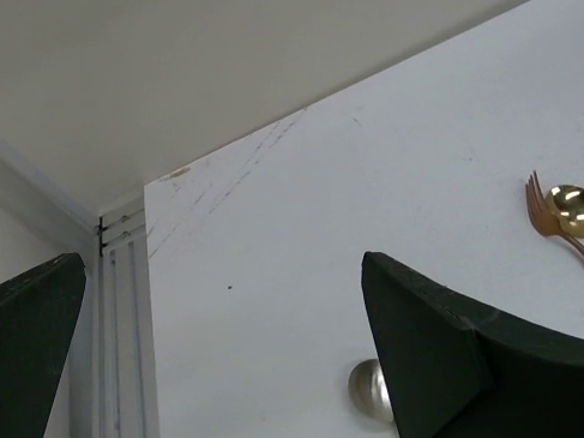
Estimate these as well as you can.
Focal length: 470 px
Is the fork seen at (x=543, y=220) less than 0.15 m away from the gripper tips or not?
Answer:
Nope.
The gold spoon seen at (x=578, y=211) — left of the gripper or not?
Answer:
Nope.
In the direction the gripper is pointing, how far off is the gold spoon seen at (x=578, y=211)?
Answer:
15.3 cm.
